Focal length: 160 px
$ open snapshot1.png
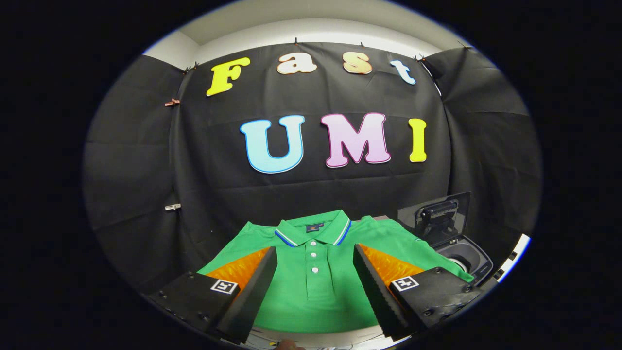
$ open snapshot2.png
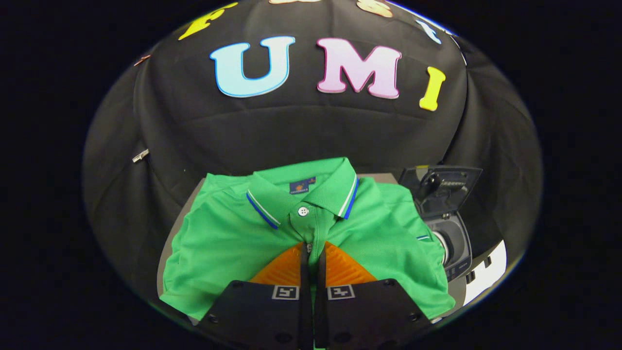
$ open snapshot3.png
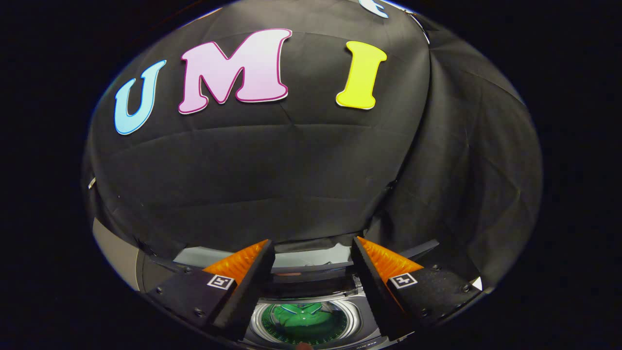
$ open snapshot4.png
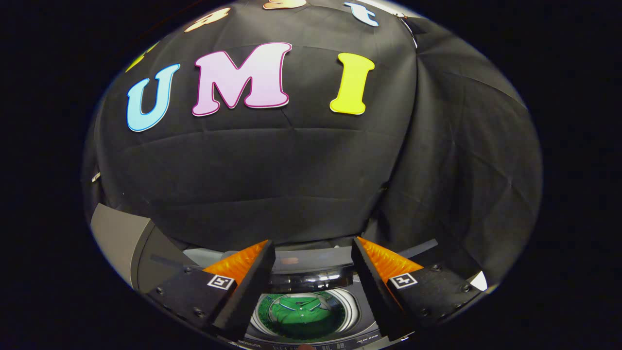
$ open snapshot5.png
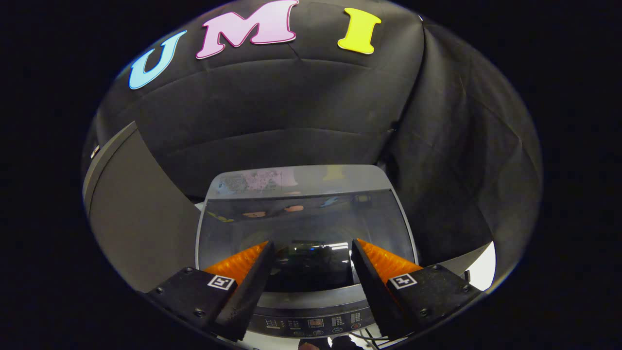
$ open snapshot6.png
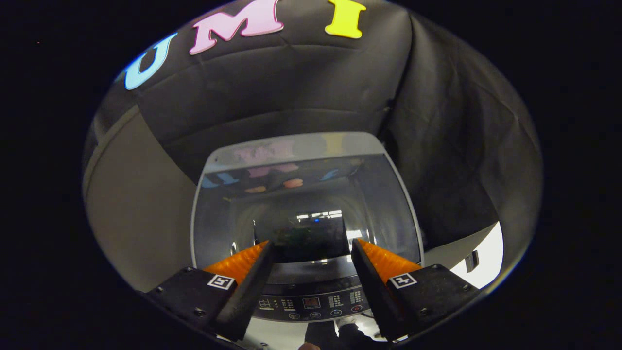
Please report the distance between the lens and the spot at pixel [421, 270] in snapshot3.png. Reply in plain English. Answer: 0.068 m, roughly.
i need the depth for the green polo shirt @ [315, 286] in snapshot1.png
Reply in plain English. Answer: It's roughly 0.156 m from the lens.
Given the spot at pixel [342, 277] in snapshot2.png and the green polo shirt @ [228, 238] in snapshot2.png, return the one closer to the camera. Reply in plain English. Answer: It's the spot at pixel [342, 277] in snapshot2.png.
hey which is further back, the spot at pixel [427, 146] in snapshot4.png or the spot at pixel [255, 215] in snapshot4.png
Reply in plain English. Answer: It's the spot at pixel [255, 215] in snapshot4.png.
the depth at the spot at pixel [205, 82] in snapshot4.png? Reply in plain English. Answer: The spot at pixel [205, 82] in snapshot4.png sits about 0.345 m away.
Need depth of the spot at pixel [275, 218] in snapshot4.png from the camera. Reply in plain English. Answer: About 0.742 m.
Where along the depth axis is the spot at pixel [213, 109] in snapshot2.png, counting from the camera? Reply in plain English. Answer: Depth: 0.500 m.
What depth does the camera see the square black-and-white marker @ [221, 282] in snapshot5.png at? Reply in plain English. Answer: It's 0.063 m away.
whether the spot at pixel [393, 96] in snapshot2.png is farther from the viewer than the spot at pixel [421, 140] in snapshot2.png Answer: no
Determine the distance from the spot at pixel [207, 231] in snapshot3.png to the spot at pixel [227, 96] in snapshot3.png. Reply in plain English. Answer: That's roughly 0.719 m.
